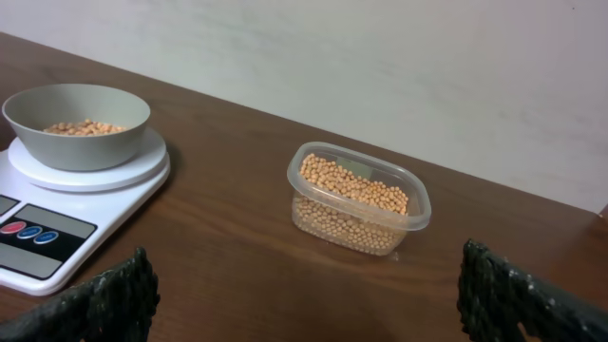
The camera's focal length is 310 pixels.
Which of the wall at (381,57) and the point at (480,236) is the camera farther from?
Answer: The wall at (381,57).
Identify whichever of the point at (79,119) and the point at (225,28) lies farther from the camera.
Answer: The point at (225,28).
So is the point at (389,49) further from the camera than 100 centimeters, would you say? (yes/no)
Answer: No.
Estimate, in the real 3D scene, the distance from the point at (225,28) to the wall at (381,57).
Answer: 28.2 centimeters.
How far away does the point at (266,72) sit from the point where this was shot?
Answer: 57.9 centimeters.
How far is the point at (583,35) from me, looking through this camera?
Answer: 48.0 centimeters.
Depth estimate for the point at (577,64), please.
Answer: 50.0 centimeters.
